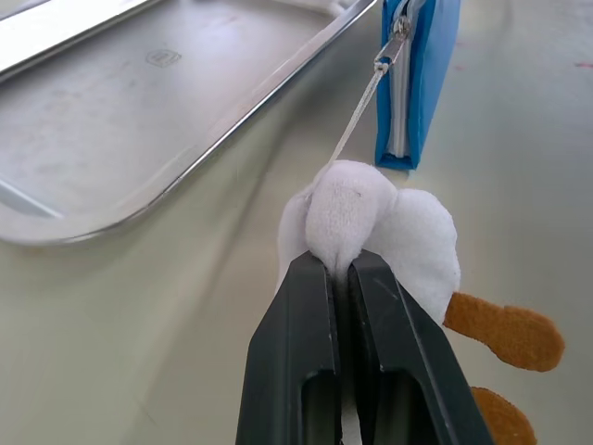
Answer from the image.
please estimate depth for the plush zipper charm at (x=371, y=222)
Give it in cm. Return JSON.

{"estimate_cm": 9.2}

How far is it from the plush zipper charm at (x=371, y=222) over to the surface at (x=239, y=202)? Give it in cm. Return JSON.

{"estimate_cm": 10.2}

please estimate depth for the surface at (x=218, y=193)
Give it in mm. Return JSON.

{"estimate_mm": 185}

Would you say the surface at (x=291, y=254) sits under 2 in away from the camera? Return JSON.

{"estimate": false}

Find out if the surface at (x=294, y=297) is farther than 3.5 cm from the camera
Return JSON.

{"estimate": true}

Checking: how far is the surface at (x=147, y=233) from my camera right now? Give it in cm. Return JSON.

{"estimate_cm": 16.8}

